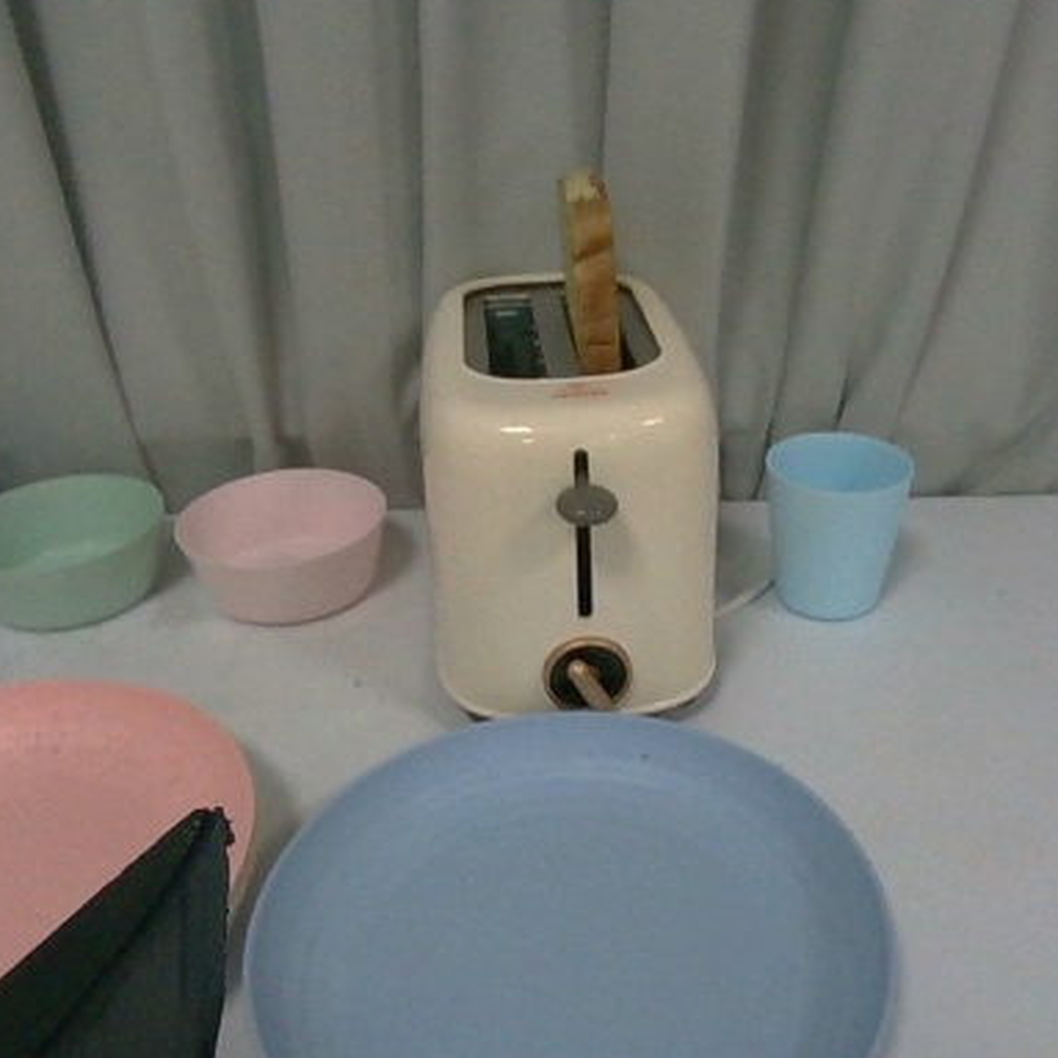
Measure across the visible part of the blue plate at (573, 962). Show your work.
Actual size ≈ 22.2 cm
Edge pixels: (247, 965), (893, 965)
Size in the image = 893 - 247 = 646 px
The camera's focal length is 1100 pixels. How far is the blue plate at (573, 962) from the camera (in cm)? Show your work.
Distance = focal length × actual size / size in the image = 1100 × 22.2 / 646 = 37.8 cm
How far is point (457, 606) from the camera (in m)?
0.491
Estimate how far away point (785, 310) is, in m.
0.639
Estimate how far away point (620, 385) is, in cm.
46.3
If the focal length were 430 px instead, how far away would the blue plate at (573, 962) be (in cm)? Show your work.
Distance = focal length × actual size / size in the image = 430 × 22.2 / 646 = 14.8 cm
